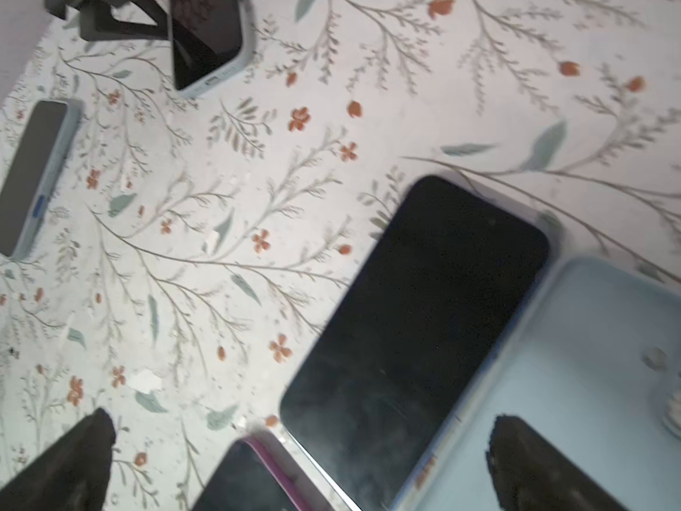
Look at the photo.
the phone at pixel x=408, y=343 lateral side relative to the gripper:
Right.
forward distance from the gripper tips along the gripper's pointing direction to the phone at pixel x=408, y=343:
3 inches.
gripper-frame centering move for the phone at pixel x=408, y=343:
2 inches to the right, then 2 inches down.
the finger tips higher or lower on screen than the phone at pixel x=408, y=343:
Lower.
